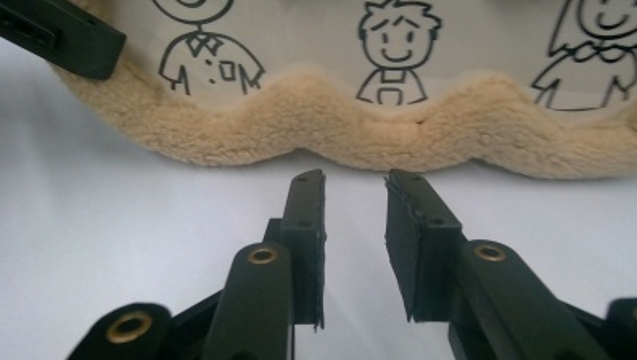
Input: Tell me if point column 330, row 209 is beyond 30 cm from the camera. Return JSON.
Output: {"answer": false}
Input: If I drew a straight line from point column 311, row 209 to point column 425, row 139, how long would it be? In cm, please. Return JSON.
Output: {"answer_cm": 10.2}
Input: Distance of point column 226, row 116 from camera < 30 cm? Return JSON.
Output: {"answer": true}
Input: Point column 607, row 200 and point column 497, row 45: which one is nearer to the camera? Return JSON.
Output: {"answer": "point column 497, row 45"}
Input: closer to camera: point column 311, row 209 or point column 264, row 68? Return JSON.
Output: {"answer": "point column 311, row 209"}
Input: what depth is point column 425, row 139 at
In cm, please. Return JSON.
Output: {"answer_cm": 16.3}
